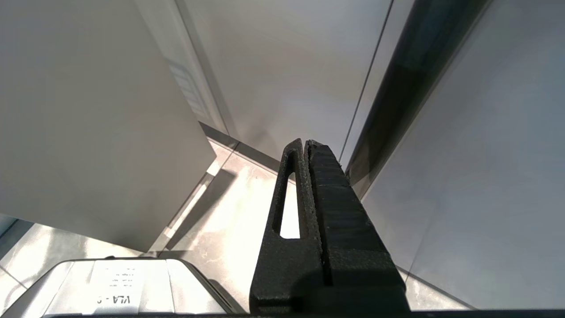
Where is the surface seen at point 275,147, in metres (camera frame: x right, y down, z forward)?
(-0.017, -0.029, 0.687)

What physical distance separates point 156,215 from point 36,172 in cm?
32.5

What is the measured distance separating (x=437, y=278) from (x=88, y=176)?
67.1cm

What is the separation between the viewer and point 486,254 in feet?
1.327

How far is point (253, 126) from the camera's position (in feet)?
2.149

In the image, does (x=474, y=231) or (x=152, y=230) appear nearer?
(x=474, y=231)

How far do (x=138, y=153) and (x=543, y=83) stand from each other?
1.746 feet

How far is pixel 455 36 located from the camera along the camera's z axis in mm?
209

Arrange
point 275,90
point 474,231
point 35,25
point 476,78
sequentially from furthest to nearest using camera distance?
point 275,90 → point 474,231 → point 35,25 → point 476,78

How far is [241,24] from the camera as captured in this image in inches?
16.00

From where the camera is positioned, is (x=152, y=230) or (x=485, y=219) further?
(x=152, y=230)

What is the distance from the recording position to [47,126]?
0.344 metres

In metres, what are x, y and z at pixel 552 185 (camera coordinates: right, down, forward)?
(0.237, 0.023, 0.249)

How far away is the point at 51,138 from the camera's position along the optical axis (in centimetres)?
35.4

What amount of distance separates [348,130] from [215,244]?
0.501 meters

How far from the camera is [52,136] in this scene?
0.355 m

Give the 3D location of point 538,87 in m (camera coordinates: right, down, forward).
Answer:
(0.173, -0.049, 0.193)

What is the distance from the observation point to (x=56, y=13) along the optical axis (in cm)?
30.2

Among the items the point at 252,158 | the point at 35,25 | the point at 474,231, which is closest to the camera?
the point at 35,25

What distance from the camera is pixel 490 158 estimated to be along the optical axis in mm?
263

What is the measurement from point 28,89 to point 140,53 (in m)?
0.148

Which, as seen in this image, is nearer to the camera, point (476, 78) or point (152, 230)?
point (476, 78)
